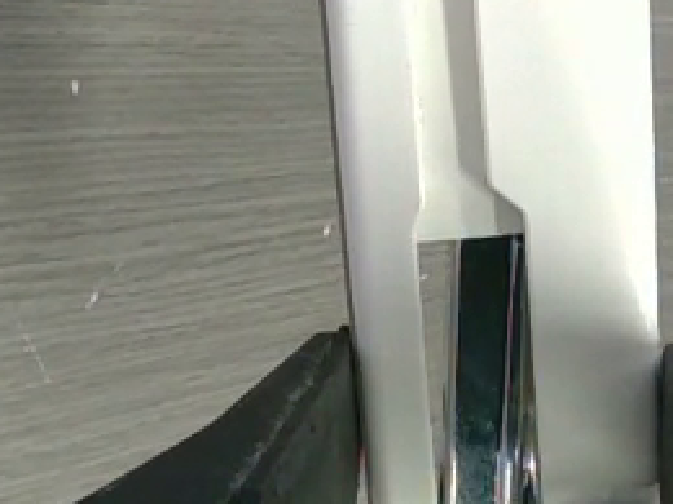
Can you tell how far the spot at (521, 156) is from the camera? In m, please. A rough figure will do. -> Roughly 0.13m.
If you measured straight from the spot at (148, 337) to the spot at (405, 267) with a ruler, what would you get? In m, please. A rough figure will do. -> Roughly 0.20m.
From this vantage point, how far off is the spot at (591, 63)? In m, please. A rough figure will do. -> Roughly 0.13m.
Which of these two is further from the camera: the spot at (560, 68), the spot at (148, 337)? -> The spot at (148, 337).
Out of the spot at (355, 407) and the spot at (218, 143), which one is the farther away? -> The spot at (218, 143).
